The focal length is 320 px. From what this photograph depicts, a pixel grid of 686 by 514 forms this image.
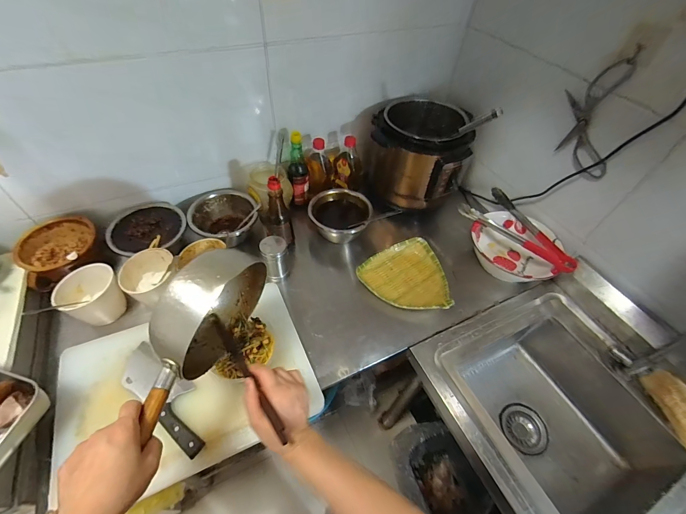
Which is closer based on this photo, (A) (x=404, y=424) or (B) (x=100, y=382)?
(B) (x=100, y=382)

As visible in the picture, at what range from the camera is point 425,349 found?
693 millimetres

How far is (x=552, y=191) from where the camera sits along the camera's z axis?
0.801 metres

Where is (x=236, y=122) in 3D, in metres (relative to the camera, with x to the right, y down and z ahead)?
(-0.265, -0.336, 0.788)

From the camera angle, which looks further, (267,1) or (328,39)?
(328,39)

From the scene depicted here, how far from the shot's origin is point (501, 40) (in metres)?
0.769

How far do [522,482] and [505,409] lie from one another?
0.260 metres

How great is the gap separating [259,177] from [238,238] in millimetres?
172

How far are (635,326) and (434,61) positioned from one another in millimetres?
823

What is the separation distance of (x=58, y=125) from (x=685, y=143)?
1.148m

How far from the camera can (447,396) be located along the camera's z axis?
634mm

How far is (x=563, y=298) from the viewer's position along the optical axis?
793mm

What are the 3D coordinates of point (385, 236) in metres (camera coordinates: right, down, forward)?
(0.145, -0.069, 1.081)

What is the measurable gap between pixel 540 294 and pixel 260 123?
0.838 m

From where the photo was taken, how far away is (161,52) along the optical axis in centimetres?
64.9

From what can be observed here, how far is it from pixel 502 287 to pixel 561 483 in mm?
451

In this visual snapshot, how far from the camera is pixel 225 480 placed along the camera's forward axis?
3.626 feet

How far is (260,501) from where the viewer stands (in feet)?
3.610

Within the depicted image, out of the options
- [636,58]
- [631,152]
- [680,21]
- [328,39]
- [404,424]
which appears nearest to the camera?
[680,21]

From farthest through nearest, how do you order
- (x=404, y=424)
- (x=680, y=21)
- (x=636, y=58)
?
1. (x=404, y=424)
2. (x=636, y=58)
3. (x=680, y=21)

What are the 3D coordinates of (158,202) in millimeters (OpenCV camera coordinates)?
(-482, -142, 825)

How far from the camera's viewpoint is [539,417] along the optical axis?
777mm
